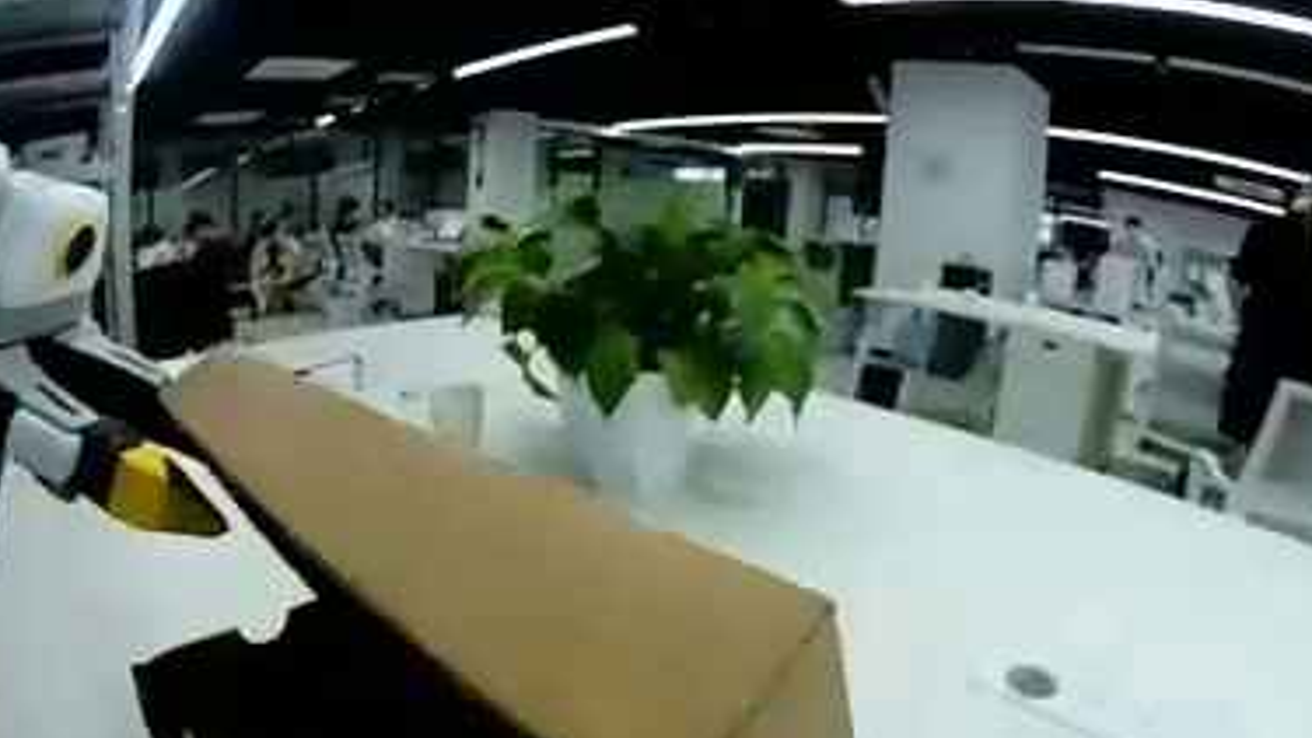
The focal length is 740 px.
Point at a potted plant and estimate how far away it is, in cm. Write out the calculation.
Location: (687, 313)
Edge pixels: (582, 197), (709, 419)
Size in the image = √((709 - 582)² + (419 - 197)²) = 256 px
Actual size ≈ 23.6 cm
Distance from the camera = focal length · actual size / size in the image = 740 · 23.6 / 256 = 68.2 cm
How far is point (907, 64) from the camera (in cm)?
490.9
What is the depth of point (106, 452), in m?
0.196
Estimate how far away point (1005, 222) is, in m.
4.901
